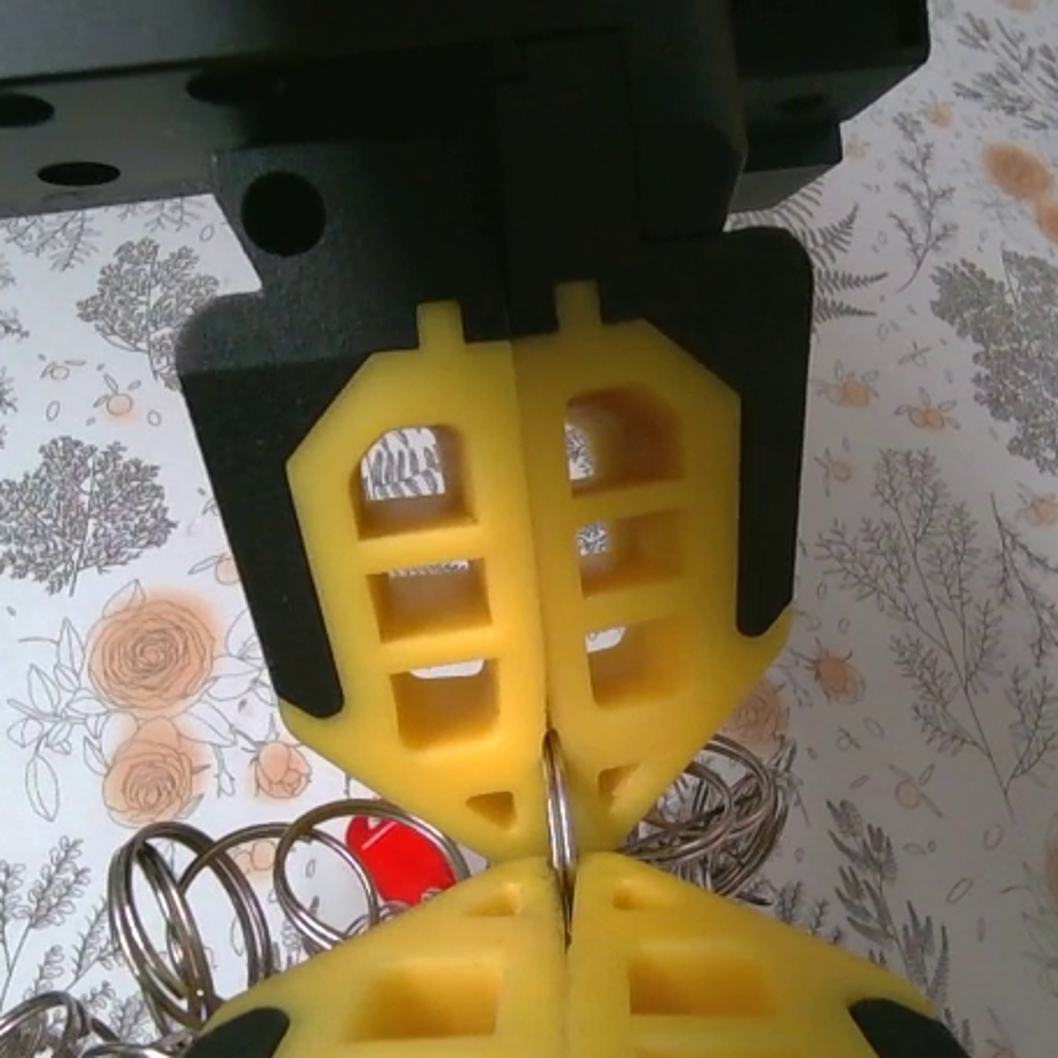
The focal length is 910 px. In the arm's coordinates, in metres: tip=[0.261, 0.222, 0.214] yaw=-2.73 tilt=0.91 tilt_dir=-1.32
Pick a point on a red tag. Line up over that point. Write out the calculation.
Red tag: pixel (403, 862)
Where the gripper would land: (420, 961)
Gap right in the image ≈ -0.007 m
Gap up in the image ≈ 0.028 m
Image right, in the arm's axes = (cos(yaw), sin(yaw)) = (cos(-2.73), sin(-2.73)) = (-0.916, -0.400)
Image up, in the arm's axes = (-sin(yaw), cos(yaw)) = (0.400, -0.916)
Move = gap right * image right + gap up * image up = -0.007 * (-0.916, -0.400) + 0.028 * (0.400, -0.916) = (0.018, -0.023) m
Target = tip + move = (0.261, 0.222) + (0.018, -0.023) = (0.279, 0.199) m
Distance to move = sqrt(0.018^2 + (-0.023)^2) = 0.029 m
Lined up already (within 0.02 m)? 0.029 >= 0.02, so no
